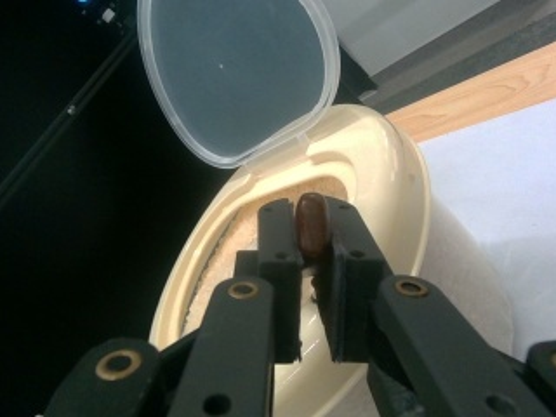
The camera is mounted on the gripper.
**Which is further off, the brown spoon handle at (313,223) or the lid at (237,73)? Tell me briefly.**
My answer is the lid.

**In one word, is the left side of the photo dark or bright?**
Dark

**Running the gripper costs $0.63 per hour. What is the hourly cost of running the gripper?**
Running the gripper costs $0.63 per hour.

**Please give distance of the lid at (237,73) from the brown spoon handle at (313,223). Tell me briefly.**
Around 16.4 centimeters.

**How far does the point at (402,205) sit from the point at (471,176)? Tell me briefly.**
It comes to 20.9 centimeters.

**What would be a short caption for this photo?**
Black gripper over an open cream container

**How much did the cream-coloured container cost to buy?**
Can't tell from the photo

